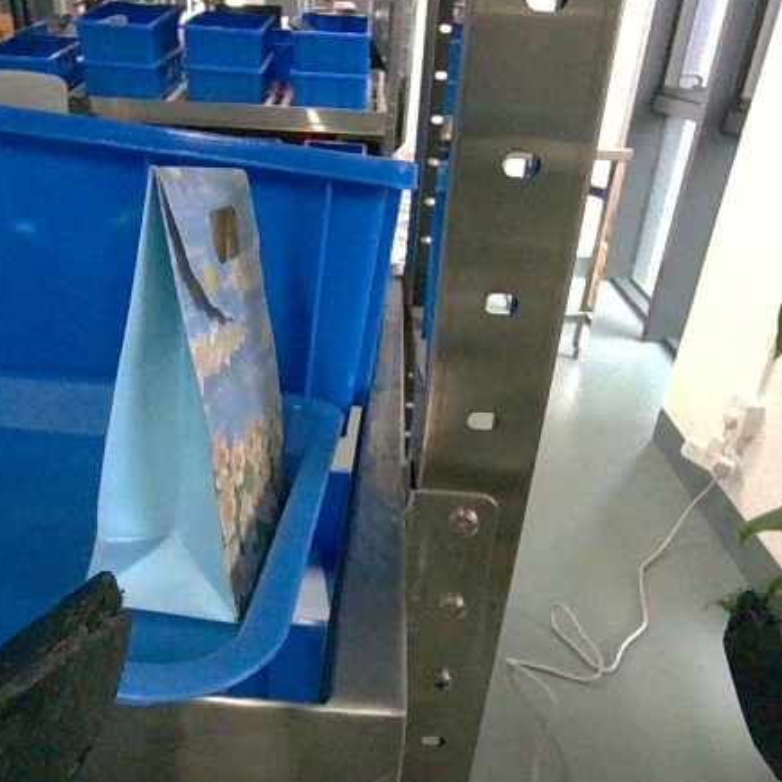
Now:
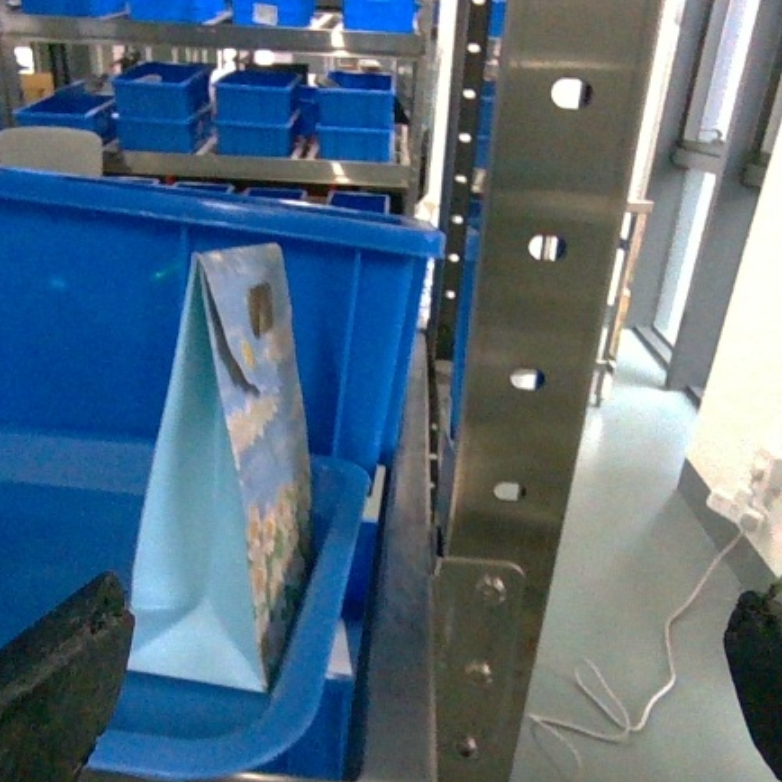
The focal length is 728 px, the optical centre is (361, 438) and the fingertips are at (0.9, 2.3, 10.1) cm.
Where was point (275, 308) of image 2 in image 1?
[241, 235]
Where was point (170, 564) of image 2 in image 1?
[136, 497]
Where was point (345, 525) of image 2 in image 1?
[317, 461]
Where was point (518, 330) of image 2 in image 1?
[490, 253]
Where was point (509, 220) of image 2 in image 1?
[480, 137]
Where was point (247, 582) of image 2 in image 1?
[216, 512]
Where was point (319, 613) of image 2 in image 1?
[291, 546]
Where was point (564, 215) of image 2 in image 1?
[539, 131]
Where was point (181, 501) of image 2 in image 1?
[145, 431]
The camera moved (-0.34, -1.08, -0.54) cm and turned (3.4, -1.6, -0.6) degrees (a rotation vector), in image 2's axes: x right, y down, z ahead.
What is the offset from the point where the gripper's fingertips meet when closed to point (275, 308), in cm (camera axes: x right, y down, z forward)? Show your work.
In image 1: (241, 235)
Lens distortion: small
With the camera's turn undone = (241, 235) rotated by (-3.4, 1.6, 0.6) degrees = (265, 280)
Shift in y = 280 − 308 = -28 px
Pixels from centre = 280 − 438 = -158 px
Depth = (focal length × move down − pixels from centre × move ahead) / shift = (728 × (-1.08) − (-158) × (-0.54)) / (-28) = (-786.24 − 85.32) / (-28) = -871.56 / (-28) = 31.1 cm
Right of the camera = (x − centre x) × depth / focal length = (275 − 361) × 31.1 / 728 = -3.7 cm
Down from the camera = (y − centre y) × depth / focal length = (308 − 438) × 31.1 / 728 = -5.6 cm
Offset = (right, down, depth) − fingertips = (-3.7, -5.6, 31.1) − (0.9, 2.3, 10.1) = (-4.6, -7.9, 21.0) cm
Between the fingers? no
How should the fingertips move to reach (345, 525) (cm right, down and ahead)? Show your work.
In image 1: (317, 461)
Lens distortion: small
With the camera's turn undone = (317, 461) rotated by (-3.4, 1.6, 0.6) degrees = (337, 504)
Shift in y = 504 − 525 = -21 px
Pixels from centre = 504 − 438 = 66 px
Depth = (focal length × move down − pixels from centre × move ahead) / shift = (728 × (-1.08) − 66 × (-0.54)) / (-21) = (-786.24 − (-35.64)) / (-21) = -750.6 / (-21) = 35.7 cm
Right of the camera = (x − centre x) × depth / focal length = (345 − 361) × 35.7 / 728 = -0.8 cm
Down from the camera = (y − centre y) × depth / focal length = (525 − 438) × 35.7 / 728 = 4.3 cm
Offset = (right, down, depth) − fingertips = (-0.8, 4.3, 35.7) − (0.9, 2.3, 10.1) = (-1.7, 2.0, 25.6) cm
Between the fingers? no
